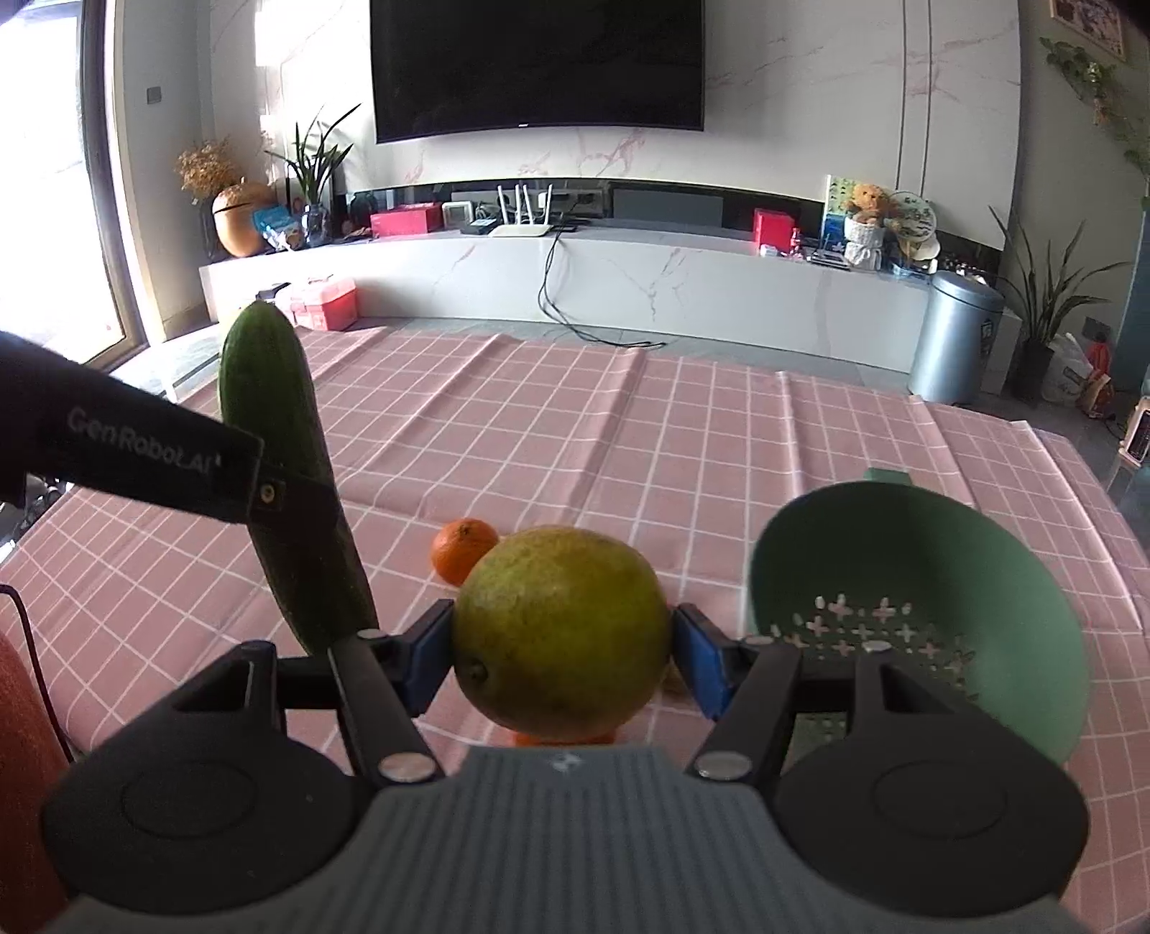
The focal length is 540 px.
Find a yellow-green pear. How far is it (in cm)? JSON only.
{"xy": [566, 632], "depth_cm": 10.9}
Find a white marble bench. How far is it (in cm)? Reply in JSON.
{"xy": [647, 278], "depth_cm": 161.1}
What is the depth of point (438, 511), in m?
0.380
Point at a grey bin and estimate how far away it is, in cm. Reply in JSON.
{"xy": [952, 345], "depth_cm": 122.0}
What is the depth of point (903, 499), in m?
0.267
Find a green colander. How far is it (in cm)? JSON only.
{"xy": [927, 604], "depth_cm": 27.5}
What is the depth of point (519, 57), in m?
1.369
